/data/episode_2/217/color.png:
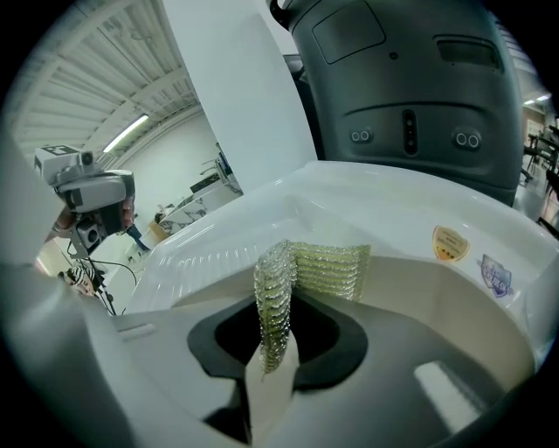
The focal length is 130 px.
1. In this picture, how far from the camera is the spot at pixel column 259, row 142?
About 0.289 metres.
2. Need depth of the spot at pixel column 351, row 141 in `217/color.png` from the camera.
About 0.274 metres.
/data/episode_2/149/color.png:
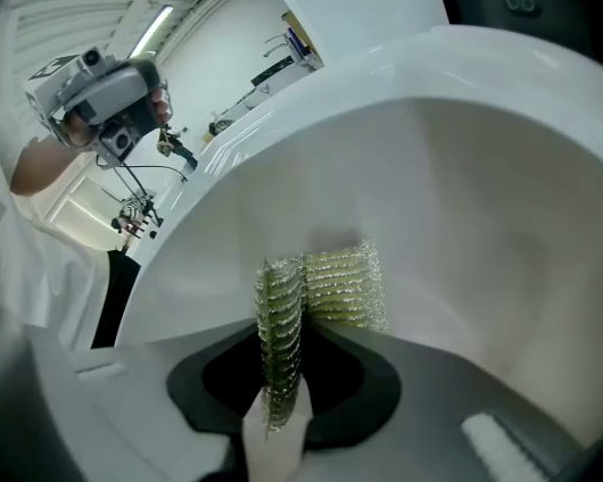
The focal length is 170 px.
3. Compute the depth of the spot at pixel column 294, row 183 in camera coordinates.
About 0.108 metres.
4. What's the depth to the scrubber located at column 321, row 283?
About 0.107 metres.
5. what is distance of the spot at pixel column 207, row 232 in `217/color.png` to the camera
About 0.254 metres.
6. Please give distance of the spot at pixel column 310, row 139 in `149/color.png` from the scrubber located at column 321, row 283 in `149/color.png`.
About 0.090 metres.
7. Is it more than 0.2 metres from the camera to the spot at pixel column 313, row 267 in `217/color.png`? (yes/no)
No.
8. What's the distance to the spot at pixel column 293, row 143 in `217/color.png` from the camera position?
About 0.313 metres.
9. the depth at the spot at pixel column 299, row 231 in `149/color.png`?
About 0.116 metres.
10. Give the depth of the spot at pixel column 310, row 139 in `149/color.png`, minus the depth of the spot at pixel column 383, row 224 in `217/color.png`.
-0.022 metres.
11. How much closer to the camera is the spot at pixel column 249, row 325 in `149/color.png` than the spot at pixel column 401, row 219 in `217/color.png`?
0.021 metres.
